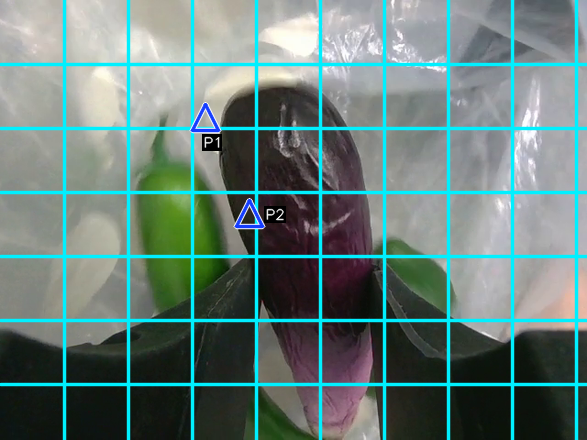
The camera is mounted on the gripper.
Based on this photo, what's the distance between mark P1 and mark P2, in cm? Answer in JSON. {"result_cm": 11.6}
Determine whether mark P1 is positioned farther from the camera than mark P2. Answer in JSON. {"result": true}
